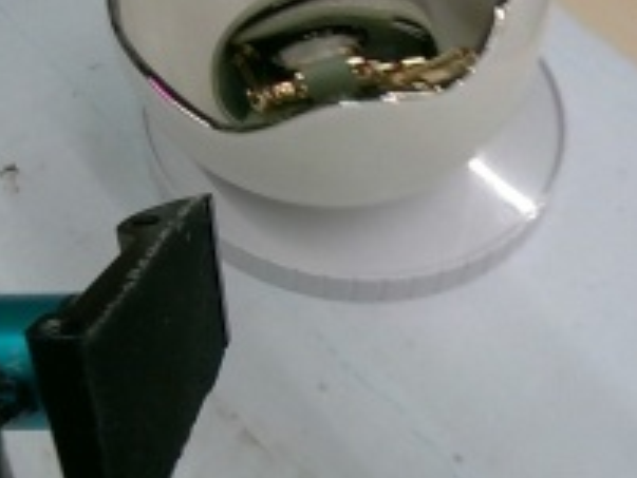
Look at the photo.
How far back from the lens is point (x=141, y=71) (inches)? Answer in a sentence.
The distance between the lens and point (x=141, y=71) is 7.7 in.
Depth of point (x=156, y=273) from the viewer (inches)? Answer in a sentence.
Along the camera's viewing axis, point (x=156, y=273) is 3.5 in out.
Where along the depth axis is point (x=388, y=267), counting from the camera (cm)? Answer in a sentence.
From the viewpoint of this photo, point (x=388, y=267) is 23.4 cm away.
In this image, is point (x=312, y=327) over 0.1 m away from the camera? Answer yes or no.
yes
